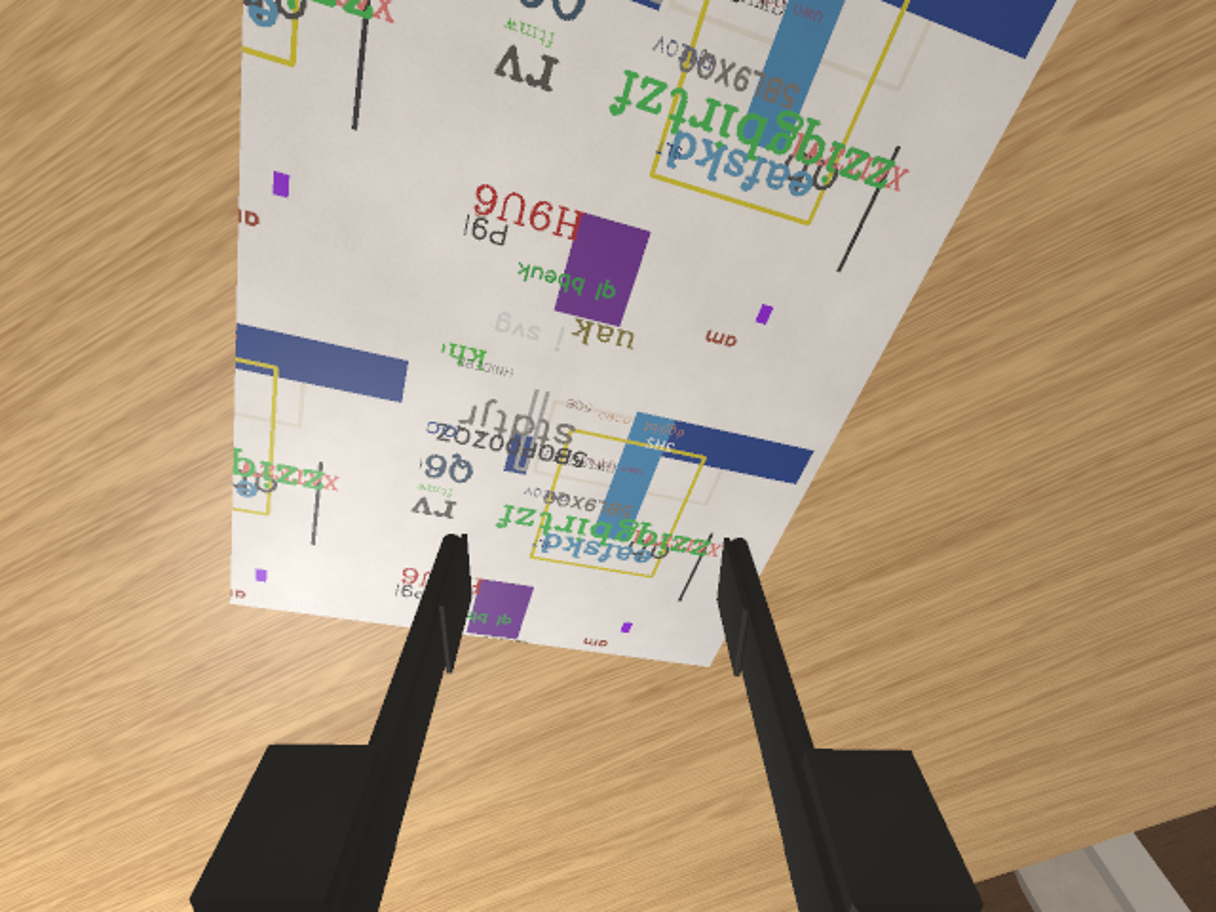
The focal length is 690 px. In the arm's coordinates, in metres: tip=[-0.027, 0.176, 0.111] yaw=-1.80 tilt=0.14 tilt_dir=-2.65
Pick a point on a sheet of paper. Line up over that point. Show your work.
Sheet of paper: at (580, 285)
Where the gripper would land: (569, 343)
Offset right in the picture ≈ 0.004 m
Offset up in the picture ≈ 0.019 m
Picture right, in the arm's axes = (cos(yaw), sin(yaw)) = (cos(-1.80), sin(-1.80)) = (-0.227, -0.974)
Picture up, in the arm's axes = (-sin(yaw), cos(yaw)) = (0.974, -0.227)
Move = offset right × picture right + offset up × picture up = 0.004 × (-0.227, -0.974) + 0.019 × (0.974, -0.227) = (0.018, -0.008) m
New position = tip + move = (-0.027, 0.176) + (0.018, -0.008) = (-0.009, 0.168) m
Length of the move = √(0.018² + (-0.008)²) = 0.01970 m
Lined up to begin with (within 0.02 m)? 0.01970 < 0.02, so yes
